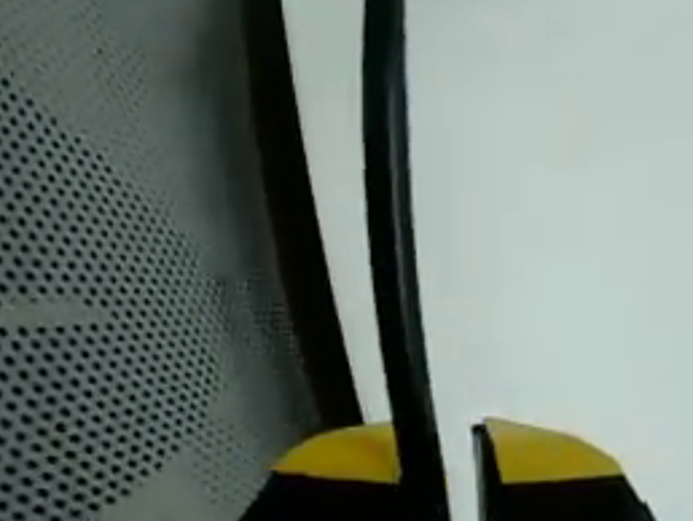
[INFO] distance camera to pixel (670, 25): 7.5 inches
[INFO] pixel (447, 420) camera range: 6.8 inches
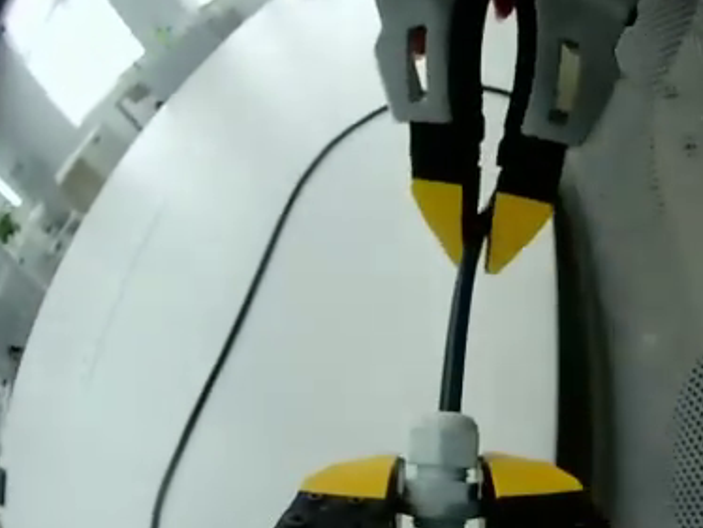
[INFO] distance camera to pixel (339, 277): 12.1 inches
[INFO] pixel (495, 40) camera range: 16.3 inches
